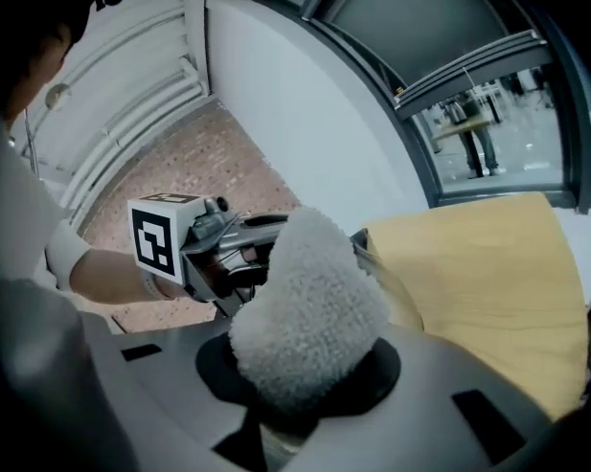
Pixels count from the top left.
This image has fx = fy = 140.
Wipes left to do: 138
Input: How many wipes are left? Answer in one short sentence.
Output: There are 138 wipes left to do.
Input: Range to the fluffy pale cloth at (x=304, y=305) in m? Format: JSON
Output: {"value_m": 0.055}
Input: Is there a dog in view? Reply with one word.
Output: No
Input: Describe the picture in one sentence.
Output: A wide-angle view shows a gripper holding a fluffy pale cloth, with a person's arm and a marker-covered device to the left, a yellow surface to the right and a window behind.
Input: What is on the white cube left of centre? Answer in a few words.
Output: A black-and-white square marker
